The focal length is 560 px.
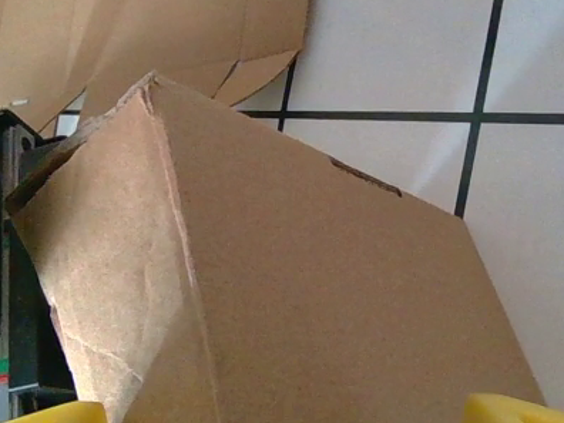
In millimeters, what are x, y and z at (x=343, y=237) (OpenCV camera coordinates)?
(14, 6, 129)

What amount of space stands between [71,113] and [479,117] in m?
0.316

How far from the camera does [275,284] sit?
0.328 feet

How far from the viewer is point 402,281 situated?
0.144 m

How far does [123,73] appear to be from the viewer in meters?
0.380

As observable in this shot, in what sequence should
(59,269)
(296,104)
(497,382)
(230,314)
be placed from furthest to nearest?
(296,104) > (497,382) > (59,269) > (230,314)

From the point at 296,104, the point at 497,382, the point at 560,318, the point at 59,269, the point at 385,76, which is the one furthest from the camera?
the point at 296,104

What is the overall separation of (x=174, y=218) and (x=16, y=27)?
1.678ft

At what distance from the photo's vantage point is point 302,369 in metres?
0.094

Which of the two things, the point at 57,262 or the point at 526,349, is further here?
the point at 526,349

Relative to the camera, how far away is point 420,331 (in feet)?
0.454

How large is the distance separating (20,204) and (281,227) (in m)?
0.056

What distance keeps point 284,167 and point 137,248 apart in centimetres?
4.1

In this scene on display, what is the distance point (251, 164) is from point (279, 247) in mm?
18

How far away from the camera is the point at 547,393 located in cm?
18.5

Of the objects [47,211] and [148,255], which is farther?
[47,211]

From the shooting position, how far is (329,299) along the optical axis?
0.112 meters

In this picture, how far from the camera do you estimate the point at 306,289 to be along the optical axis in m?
0.107

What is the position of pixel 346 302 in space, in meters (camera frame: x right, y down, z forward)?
(0.013, 0.019, 0.117)

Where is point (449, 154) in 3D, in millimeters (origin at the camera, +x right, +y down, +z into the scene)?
(65, -22, 220)

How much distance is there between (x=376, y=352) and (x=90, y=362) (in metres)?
0.057

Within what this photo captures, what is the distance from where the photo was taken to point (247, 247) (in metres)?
0.098
